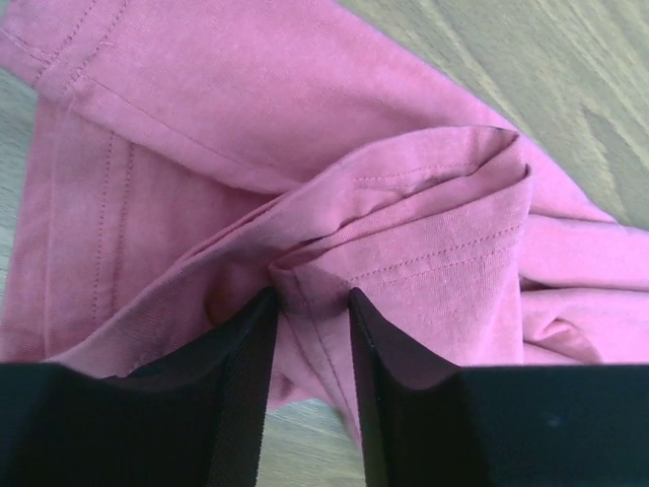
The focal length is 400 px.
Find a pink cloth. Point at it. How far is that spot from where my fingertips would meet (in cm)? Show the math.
Where the fingertips would meet: pixel (311, 292), depth ≈ 14.9 cm
Pink cloth: pixel (228, 149), depth ≈ 13.6 cm
Forward = object depth − fingertip depth = 13.6 − 14.9 = -1.3 cm
Right of the fingertips ≈ -2.8 cm
Down from the fingertips ≈ -5.0 cm
Straight-line distance = √(forward² + right² + down²) = √((-1.3)² + (-2.8)² + (-5.0)²) = 5.9 cm
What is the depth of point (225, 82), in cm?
13.1
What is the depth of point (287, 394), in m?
0.167
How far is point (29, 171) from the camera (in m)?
0.121
